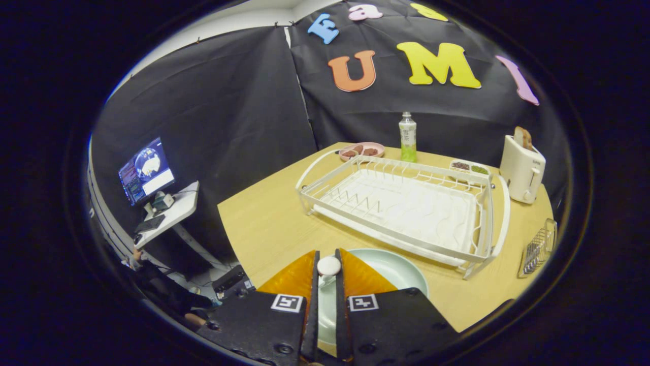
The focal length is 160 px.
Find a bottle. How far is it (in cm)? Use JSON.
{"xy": [407, 137], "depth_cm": 49.4}
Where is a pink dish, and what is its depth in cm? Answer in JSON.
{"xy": [361, 150], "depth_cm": 75.6}
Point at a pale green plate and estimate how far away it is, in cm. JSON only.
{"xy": [401, 269], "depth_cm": 21.5}
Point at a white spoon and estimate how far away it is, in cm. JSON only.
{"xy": [328, 266], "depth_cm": 10.3}
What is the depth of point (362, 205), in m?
0.39
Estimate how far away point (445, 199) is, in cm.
35.7
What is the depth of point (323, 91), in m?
0.87
